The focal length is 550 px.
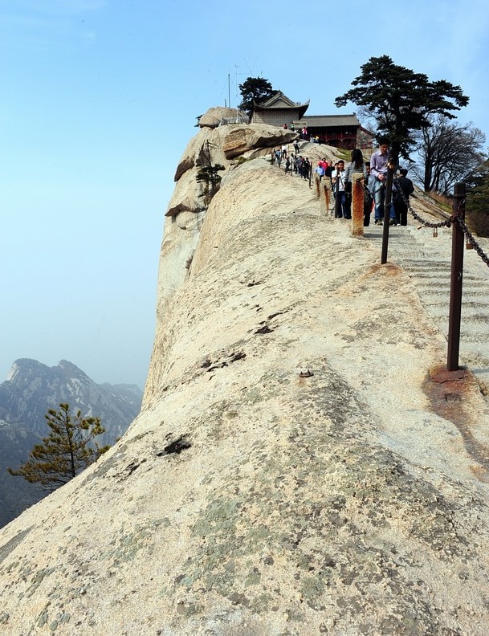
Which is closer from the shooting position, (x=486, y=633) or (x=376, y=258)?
(x=486, y=633)

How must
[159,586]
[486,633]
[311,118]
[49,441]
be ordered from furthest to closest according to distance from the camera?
1. [311,118]
2. [49,441]
3. [159,586]
4. [486,633]

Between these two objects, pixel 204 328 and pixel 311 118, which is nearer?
pixel 204 328

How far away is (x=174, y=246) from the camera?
36.5 meters

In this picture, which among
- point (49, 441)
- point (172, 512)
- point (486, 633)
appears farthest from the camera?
point (49, 441)

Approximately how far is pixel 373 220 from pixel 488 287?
6428 mm

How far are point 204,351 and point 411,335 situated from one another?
2.70 m

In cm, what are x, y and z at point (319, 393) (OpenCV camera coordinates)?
(70, 71, 512)

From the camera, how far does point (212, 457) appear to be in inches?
183

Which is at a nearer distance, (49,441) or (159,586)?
(159,586)

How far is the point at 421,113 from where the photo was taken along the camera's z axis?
3544cm

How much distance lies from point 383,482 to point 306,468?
0.56 m

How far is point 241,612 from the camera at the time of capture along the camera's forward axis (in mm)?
3023

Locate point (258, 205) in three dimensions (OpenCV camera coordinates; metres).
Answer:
(0.45, -3.70, 18.06)

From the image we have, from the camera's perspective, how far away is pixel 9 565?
166 inches

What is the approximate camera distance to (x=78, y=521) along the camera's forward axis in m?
4.32

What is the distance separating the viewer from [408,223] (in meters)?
14.1

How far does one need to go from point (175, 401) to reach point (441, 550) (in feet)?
11.6

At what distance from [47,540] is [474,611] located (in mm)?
3129

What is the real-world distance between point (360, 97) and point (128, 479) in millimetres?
37207

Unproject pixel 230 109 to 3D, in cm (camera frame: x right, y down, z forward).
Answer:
(-126, -1812, 4750)

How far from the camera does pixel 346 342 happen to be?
21.0ft

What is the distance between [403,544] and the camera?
11.0 ft
